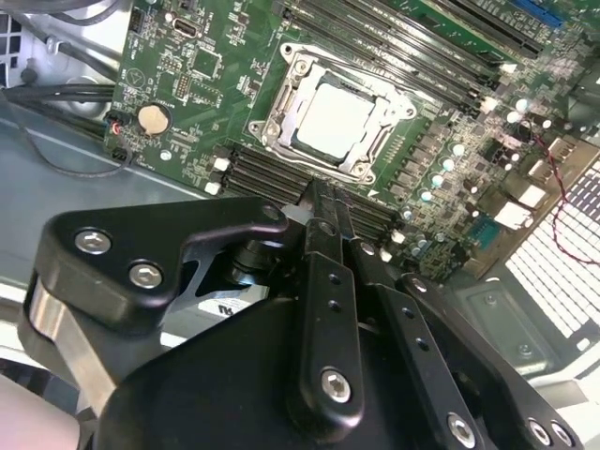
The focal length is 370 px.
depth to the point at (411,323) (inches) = 3.4
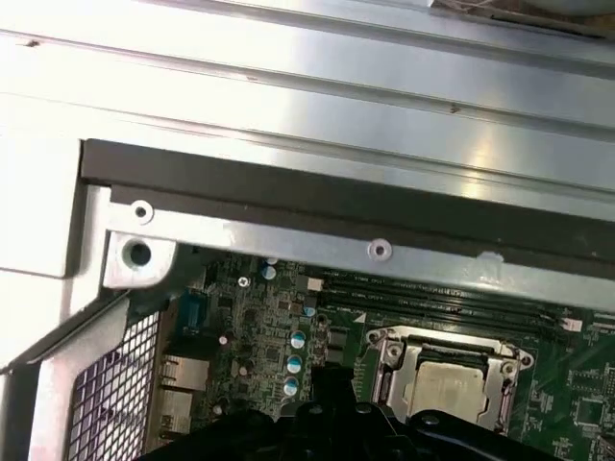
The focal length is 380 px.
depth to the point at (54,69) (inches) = 9.7
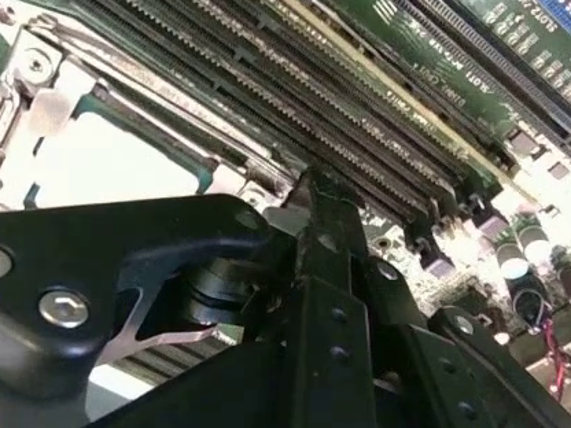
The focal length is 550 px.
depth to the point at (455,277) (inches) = 7.2
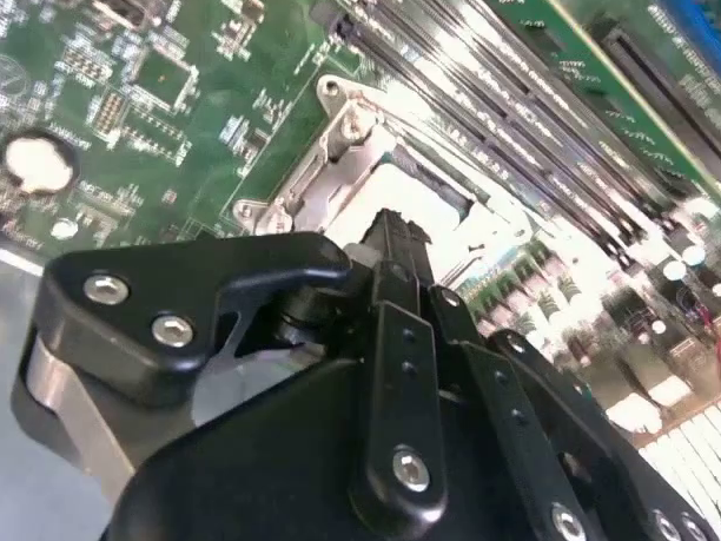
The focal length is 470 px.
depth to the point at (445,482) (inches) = 2.5
